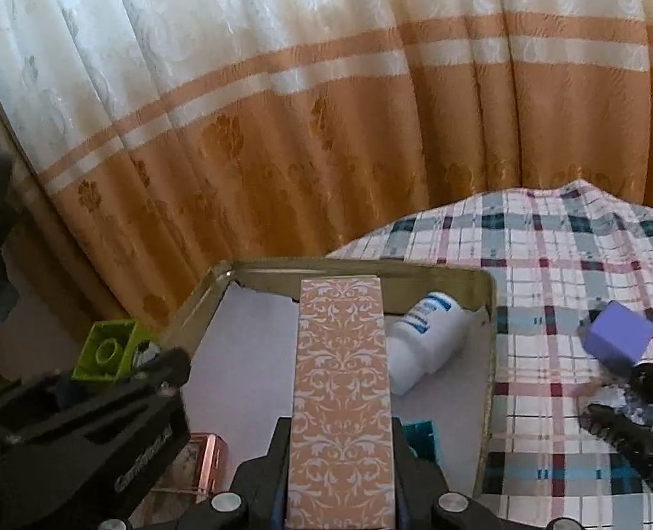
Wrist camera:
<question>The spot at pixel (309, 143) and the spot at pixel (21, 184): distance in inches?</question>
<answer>31.0</answer>
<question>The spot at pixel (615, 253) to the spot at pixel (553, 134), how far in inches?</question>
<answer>9.5</answer>
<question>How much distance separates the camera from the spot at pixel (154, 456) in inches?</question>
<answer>3.4</answer>
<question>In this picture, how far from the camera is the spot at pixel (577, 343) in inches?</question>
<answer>8.1</answer>
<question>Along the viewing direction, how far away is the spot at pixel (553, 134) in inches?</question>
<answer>16.4</answer>
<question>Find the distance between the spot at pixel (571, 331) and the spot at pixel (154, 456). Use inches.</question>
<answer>9.6</answer>
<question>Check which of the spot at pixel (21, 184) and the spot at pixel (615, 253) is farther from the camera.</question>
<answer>spot at pixel (21, 184)</answer>
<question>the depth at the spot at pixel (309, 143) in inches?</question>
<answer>20.7</answer>
